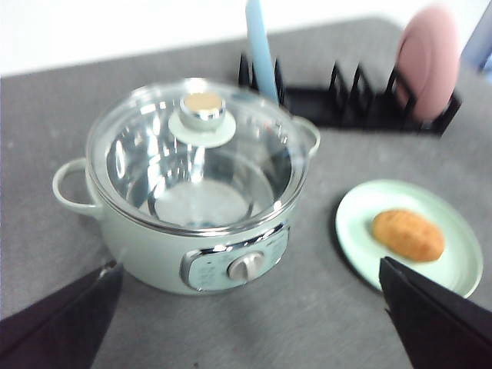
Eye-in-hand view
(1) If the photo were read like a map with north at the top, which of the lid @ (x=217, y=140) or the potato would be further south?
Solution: the potato
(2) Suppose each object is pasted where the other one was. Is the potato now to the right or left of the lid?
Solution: left
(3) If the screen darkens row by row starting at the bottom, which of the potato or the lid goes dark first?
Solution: the potato
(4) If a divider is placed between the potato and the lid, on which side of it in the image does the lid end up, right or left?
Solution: left
